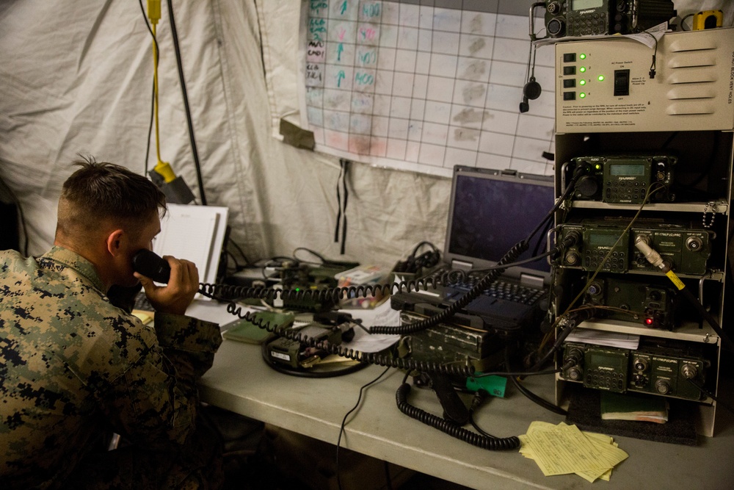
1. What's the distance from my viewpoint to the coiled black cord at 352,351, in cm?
171 cm
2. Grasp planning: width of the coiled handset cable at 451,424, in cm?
2 cm
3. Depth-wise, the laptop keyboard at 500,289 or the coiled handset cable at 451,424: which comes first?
the coiled handset cable
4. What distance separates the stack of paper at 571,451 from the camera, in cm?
145 cm
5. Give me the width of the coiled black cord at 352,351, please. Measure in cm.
2 cm
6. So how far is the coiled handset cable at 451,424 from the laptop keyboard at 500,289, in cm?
42 cm
